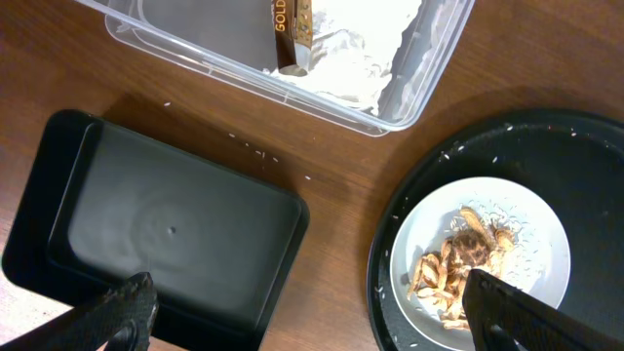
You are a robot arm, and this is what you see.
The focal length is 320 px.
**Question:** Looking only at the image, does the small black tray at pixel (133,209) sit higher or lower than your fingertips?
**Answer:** Higher

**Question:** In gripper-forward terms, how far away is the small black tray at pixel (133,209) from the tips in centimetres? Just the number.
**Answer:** 22.5

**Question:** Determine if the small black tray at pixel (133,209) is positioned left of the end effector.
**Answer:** Yes

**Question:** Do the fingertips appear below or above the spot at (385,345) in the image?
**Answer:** Above

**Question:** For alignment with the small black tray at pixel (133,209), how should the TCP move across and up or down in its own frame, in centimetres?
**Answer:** 19.9 to the left; 11.4 down

